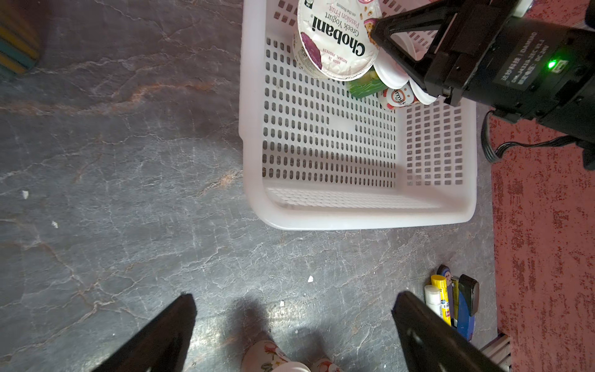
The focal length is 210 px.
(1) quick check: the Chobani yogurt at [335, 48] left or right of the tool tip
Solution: Right
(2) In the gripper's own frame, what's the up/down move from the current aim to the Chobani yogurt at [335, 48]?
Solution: Up: 4.3 inches
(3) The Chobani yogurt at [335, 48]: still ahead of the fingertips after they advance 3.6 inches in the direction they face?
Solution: Yes
